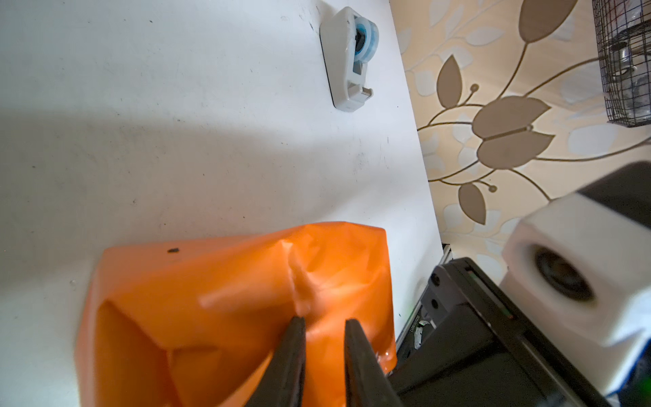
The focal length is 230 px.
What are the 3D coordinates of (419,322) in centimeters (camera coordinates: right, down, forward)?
(18.3, 21.5, 43.9)

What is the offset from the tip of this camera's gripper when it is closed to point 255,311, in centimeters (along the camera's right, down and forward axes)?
(-2.9, -0.9, 0.1)

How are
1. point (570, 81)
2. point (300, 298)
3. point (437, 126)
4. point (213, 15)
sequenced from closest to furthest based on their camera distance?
1. point (300, 298)
2. point (213, 15)
3. point (570, 81)
4. point (437, 126)

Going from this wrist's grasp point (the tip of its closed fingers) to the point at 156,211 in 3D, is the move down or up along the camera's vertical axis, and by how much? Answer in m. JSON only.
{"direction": "up", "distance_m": 0.046}

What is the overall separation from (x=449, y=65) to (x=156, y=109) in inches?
24.64

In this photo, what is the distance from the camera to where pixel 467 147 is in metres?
0.575

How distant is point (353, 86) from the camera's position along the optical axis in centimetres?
31.5

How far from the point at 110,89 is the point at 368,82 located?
0.372m

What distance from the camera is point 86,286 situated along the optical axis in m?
0.139

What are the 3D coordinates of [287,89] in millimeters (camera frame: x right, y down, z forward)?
(-45, -128, 273)

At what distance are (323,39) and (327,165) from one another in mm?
174

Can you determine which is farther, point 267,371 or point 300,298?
point 300,298

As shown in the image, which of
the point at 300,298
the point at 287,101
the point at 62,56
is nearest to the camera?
the point at 300,298

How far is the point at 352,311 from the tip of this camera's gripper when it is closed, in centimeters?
2.9

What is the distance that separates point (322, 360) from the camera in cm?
10.2

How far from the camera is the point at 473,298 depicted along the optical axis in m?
0.133

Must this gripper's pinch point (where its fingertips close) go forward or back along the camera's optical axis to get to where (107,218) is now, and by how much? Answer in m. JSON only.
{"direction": "forward", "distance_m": 0.054}

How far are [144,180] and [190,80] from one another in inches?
3.54

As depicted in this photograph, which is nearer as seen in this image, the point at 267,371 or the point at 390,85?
the point at 267,371

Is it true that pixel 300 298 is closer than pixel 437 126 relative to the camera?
Yes

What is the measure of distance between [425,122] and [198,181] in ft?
1.984

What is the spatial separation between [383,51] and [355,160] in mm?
279

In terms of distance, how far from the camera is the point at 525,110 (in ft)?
1.604

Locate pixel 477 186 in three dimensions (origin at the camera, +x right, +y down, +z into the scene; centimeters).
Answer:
(39.4, -4.2, 58.4)

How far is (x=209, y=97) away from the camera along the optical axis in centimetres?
20.4

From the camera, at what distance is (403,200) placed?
46.9 cm

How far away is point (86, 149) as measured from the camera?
0.473 ft
